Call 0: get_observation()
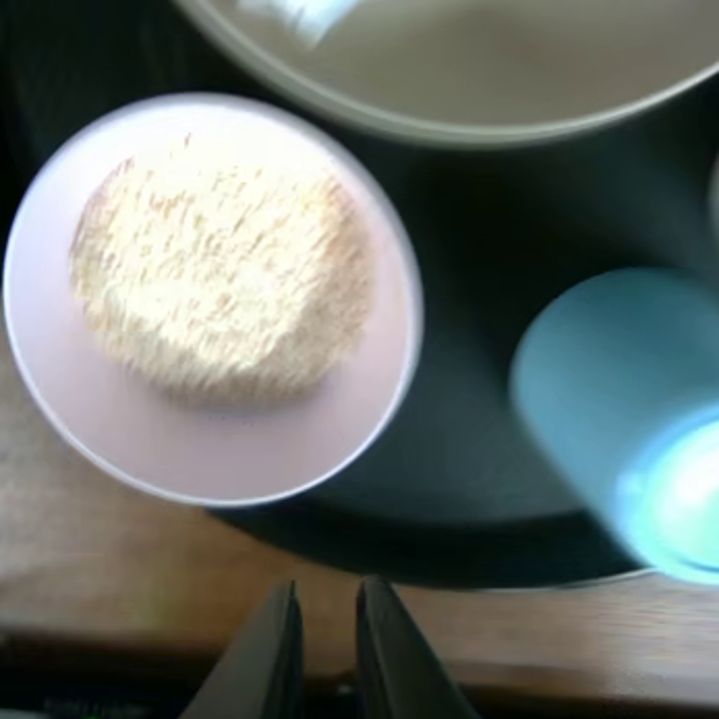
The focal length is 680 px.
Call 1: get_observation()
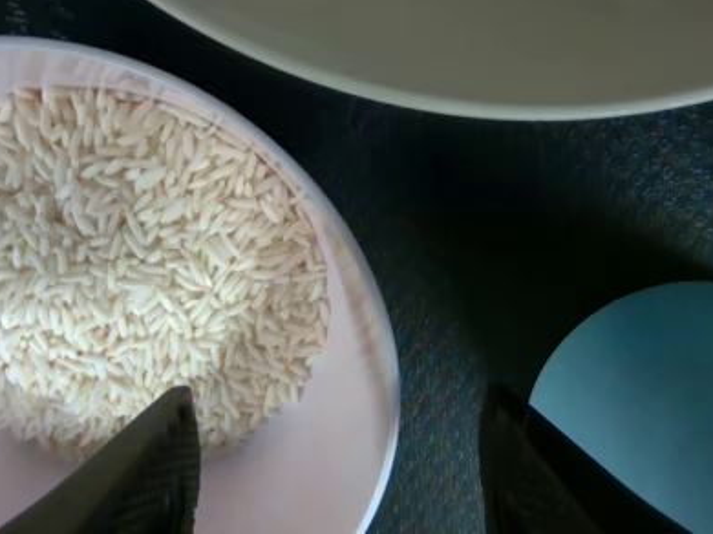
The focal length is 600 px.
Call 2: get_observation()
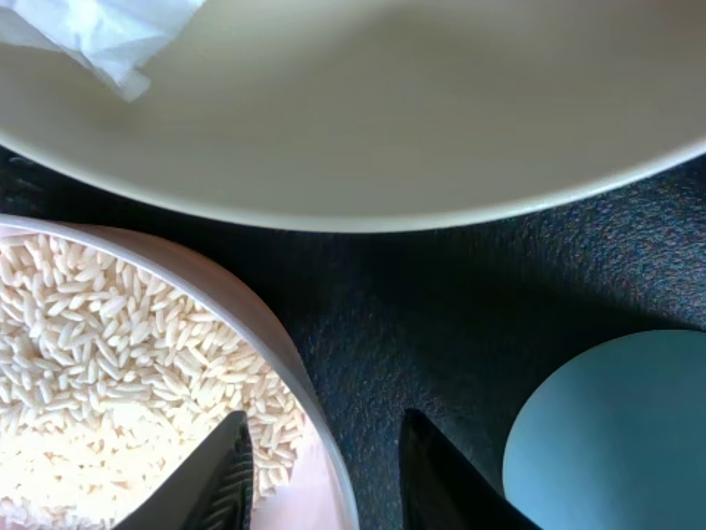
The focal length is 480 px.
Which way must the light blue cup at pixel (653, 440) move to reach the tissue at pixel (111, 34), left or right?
left

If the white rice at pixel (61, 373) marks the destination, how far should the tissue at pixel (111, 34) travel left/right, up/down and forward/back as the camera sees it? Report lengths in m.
left 0.028 / down 0.059 / forward 0.036

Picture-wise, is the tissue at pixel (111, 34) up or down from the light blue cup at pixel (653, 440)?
up

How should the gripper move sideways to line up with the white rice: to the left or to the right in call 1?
left

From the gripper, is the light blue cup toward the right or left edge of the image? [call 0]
right

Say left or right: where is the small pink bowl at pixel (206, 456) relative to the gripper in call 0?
left

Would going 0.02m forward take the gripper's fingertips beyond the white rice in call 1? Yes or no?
no

